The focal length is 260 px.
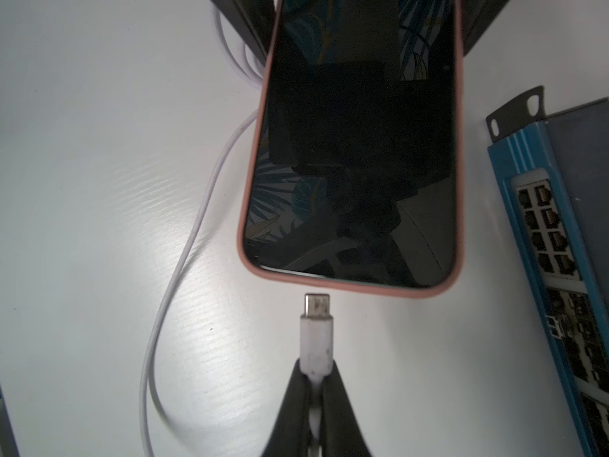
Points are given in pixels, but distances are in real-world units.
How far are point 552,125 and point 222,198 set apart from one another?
21.5cm

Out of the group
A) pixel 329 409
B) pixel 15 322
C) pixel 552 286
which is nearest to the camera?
pixel 329 409

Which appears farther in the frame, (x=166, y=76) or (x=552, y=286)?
(x=166, y=76)

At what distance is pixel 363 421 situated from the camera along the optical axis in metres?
0.180

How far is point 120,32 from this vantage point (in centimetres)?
20.2

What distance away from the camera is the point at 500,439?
6.92 inches

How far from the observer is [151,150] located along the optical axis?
0.644 feet

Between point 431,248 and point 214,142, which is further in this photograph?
point 214,142

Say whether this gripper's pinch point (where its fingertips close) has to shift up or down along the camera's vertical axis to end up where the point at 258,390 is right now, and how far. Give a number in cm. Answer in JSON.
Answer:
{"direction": "down", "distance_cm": 5.7}

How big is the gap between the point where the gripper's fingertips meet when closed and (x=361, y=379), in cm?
10.6

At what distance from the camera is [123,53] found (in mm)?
201

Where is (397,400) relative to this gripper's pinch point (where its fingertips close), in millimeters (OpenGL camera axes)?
(62, -64, -84)

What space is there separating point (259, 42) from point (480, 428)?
0.253 meters

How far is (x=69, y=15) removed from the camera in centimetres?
20.4

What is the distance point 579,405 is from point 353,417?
21.5cm

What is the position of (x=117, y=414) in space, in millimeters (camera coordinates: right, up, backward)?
(-131, -121, -187)

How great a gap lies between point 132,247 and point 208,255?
0.056 meters

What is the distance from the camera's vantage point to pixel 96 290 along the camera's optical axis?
19.2 centimetres

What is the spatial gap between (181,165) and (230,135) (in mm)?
42

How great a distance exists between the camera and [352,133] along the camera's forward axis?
3.38 inches

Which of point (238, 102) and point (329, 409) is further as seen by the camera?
point (238, 102)

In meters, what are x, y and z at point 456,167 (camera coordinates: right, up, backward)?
(0.048, 0.018, -0.078)

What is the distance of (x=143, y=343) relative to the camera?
0.189m

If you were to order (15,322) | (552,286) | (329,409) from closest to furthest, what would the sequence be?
(329,409)
(552,286)
(15,322)

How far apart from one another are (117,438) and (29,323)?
0.325 ft

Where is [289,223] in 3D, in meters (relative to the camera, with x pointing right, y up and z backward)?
(-0.005, 0.002, -0.083)

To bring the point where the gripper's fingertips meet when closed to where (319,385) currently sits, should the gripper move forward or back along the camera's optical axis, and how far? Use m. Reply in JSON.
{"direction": "back", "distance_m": 0.017}
